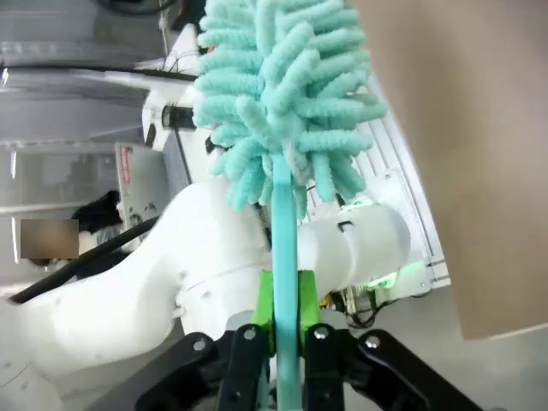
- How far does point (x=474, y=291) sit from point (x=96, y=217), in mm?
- 1852 mm.
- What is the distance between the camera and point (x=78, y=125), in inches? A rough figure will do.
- 113 in.
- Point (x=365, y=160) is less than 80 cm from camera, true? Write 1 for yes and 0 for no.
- 1
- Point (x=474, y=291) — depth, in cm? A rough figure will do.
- 32 cm.
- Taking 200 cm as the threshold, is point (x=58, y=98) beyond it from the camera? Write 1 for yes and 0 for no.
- 1
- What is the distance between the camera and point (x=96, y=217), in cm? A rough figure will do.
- 163 cm.
